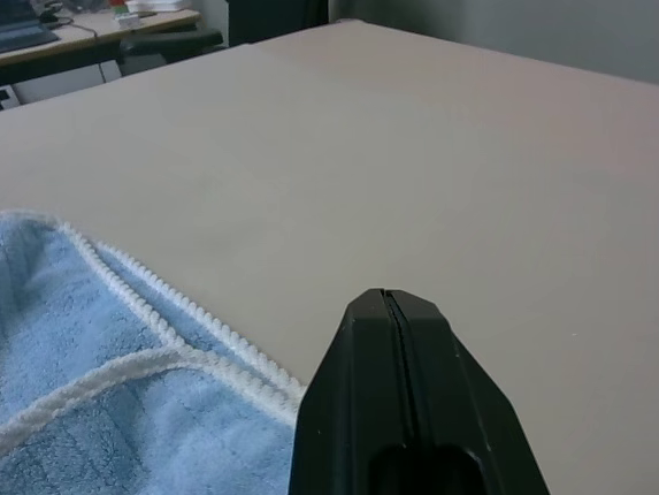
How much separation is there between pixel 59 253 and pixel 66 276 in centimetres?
2.4

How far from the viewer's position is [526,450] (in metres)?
0.059

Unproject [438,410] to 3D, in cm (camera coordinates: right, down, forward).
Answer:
(1.5, 2.2, 6.0)

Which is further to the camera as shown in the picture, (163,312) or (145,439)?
(163,312)

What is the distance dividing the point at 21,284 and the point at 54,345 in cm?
5.8

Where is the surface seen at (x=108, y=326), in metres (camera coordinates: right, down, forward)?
(-0.101, 0.036, 0.207)

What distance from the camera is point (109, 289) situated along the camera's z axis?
234mm

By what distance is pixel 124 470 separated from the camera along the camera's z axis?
0.478 feet

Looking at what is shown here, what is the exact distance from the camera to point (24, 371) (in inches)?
7.72

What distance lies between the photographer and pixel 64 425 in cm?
15.6

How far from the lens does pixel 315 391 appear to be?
0.068 m

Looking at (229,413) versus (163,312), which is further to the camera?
(163,312)

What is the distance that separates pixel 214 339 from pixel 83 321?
69mm

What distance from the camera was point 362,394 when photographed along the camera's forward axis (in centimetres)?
6.1

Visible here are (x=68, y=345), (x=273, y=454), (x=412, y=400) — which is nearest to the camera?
(x=412, y=400)

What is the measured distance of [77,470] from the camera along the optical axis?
0.145 meters

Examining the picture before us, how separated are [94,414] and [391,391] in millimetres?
140
